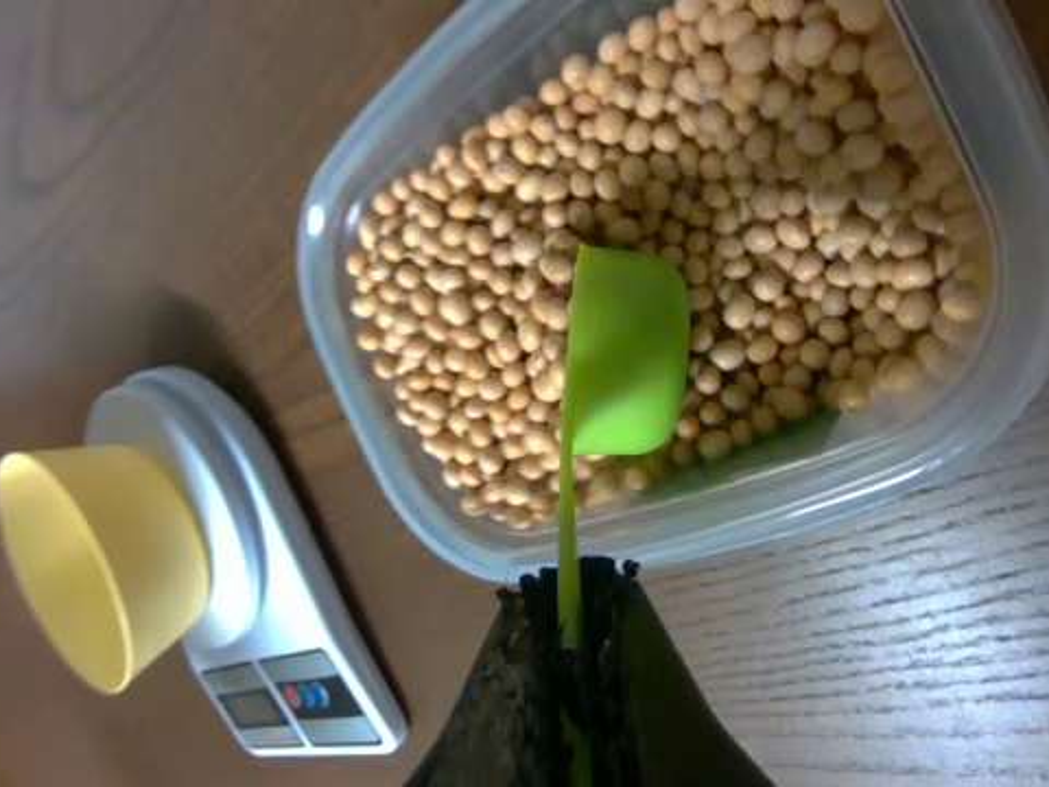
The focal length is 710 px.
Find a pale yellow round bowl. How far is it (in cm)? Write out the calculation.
Pixel: (101, 527)
Opposite edges: (60, 450), (155, 657)
Apparent size = √((155 − 60)² + (657 − 450)²) = 228 px
Actual size ≈ 10.1 cm
Depth = focal length × actual size / apparent size = 710 × 10.1 / 228 = 31.5 cm
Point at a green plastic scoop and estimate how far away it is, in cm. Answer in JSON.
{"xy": [630, 309], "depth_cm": 14.6}
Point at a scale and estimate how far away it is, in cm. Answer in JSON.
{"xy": [285, 670], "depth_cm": 36.0}
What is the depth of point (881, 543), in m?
0.196
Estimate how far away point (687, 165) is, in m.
0.152
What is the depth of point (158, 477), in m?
0.328
